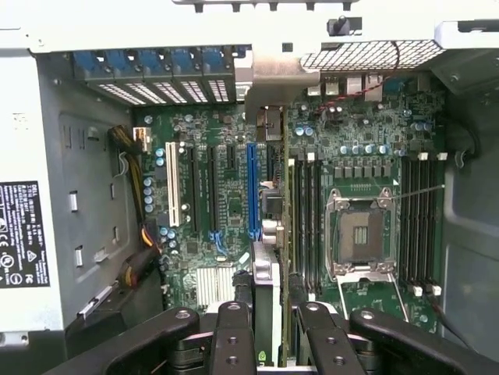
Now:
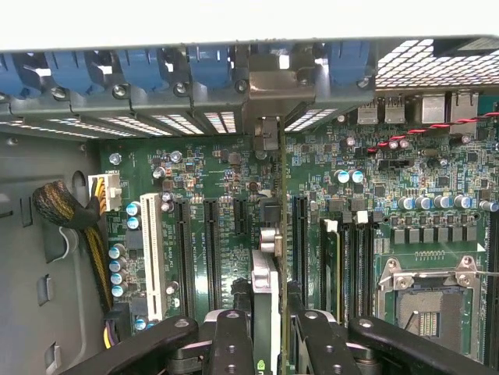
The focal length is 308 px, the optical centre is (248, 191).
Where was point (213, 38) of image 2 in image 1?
[213, 44]
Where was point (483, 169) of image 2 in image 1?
[396, 128]
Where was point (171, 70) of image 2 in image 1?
[192, 57]
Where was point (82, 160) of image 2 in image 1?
[127, 119]
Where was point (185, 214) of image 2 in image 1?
[194, 156]
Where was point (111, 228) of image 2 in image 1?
[145, 167]
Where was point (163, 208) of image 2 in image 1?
[180, 151]
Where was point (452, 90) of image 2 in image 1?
[365, 73]
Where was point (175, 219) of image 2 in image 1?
[187, 160]
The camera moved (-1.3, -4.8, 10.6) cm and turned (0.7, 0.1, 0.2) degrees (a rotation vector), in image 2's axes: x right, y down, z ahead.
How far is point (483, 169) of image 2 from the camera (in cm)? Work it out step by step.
Match in image 1: (396, 128)
Lens distortion: small
Corrected for the turn = (396, 128) rotated by (-0.7, -0.1, -0.2) degrees = (395, 131)
Disparity in x = 395 − 483 = -88 px
Pixels from centre = 395 − 248 = 147 px
Depth = (focal length × move right − pixels from centre × move ahead) ÷ disparity = (308 × (-1.3) − 147 × 10.6) ÷ (-88) = (-400.4 − 1558.2) ÷ (-88) = -1958.6 ÷ (-88) = 22.3 cm
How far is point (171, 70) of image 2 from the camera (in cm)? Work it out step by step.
Match in image 1: (192, 57)
Lens distortion: small
Corrected for the turn = (192, 57) rotated by (-0.7, -0.1, -0.2) degrees = (191, 62)
Disparity in x = 191 − 171 = 20 px
Pixels from centre = 191 − 248 = -57 px
Depth = (focal length × move right − pixels from centre × move ahead) ÷ disparity = (308 × (-1.3) − (-57) × 10.6) ÷ 20 = (-400.4 − (-604.2)) ÷ 20 = 203.8 ÷ 20 = 10.2 cm
